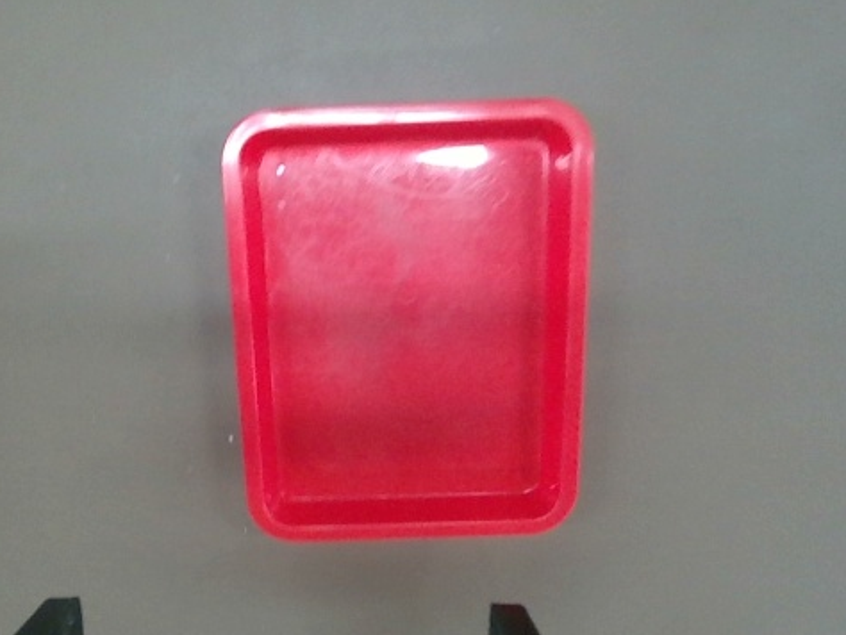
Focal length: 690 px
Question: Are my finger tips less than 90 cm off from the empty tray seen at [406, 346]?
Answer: yes

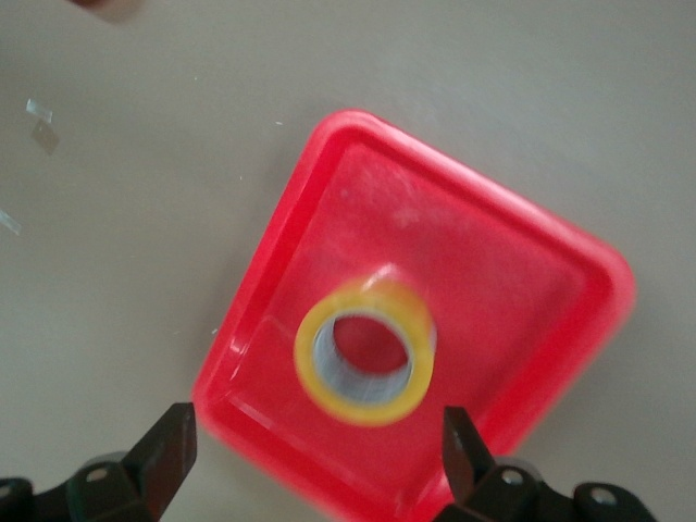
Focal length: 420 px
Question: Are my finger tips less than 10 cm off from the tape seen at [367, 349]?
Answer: no

